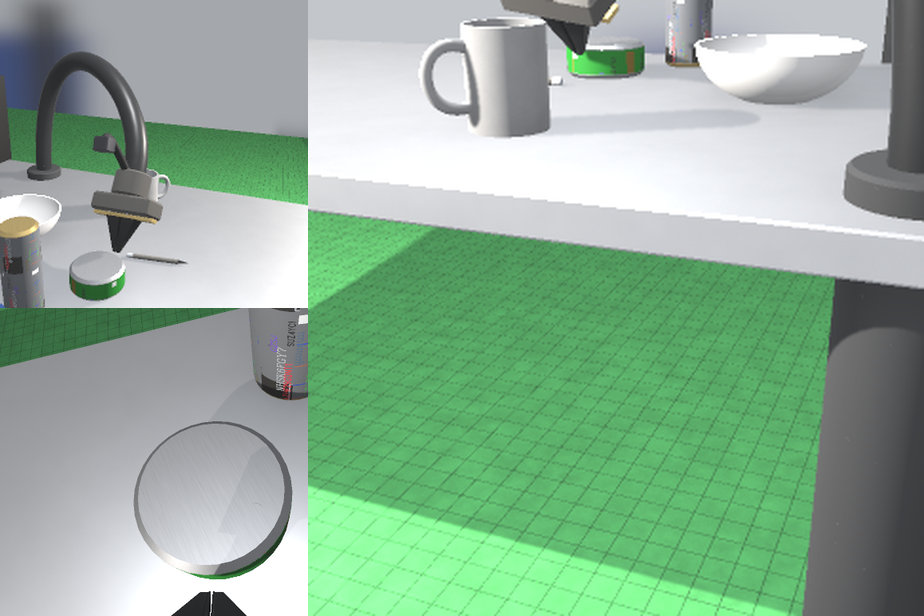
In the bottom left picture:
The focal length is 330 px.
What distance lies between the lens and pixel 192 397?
23.8cm

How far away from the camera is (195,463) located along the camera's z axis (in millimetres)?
177

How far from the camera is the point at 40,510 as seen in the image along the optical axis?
9.42 inches

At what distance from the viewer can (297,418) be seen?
0.671ft

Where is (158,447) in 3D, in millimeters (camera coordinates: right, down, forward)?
(4, -8, 189)

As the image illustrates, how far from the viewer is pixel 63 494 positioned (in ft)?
0.783

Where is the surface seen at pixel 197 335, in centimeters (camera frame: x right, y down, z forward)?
(3.5, -10.2, 26.1)

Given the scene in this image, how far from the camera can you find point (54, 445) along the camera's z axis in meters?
0.259

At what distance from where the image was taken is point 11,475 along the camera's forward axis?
259 mm

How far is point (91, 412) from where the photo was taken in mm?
262

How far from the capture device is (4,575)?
227mm

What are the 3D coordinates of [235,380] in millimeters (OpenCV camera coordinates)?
(60, -60, 232)
